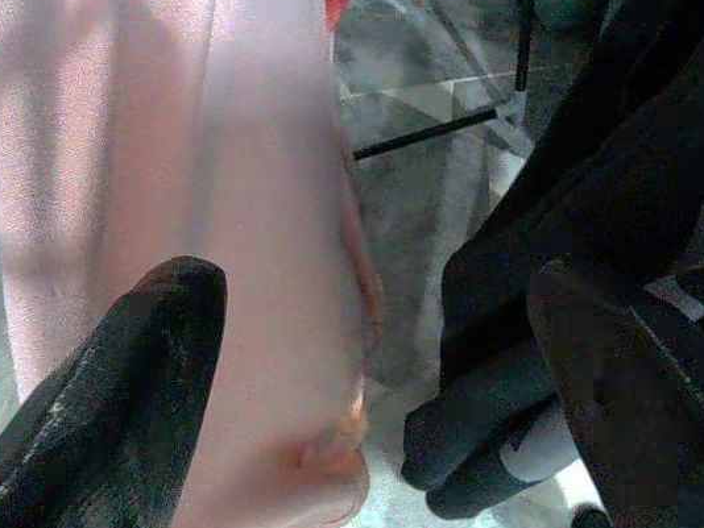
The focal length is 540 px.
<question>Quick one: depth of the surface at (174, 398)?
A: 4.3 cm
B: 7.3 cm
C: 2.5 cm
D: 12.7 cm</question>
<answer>B</answer>
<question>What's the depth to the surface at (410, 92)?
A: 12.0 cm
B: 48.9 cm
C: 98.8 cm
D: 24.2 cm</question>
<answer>C</answer>
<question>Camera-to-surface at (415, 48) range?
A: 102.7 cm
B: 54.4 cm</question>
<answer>A</answer>
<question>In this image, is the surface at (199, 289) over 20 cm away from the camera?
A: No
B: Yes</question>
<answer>A</answer>
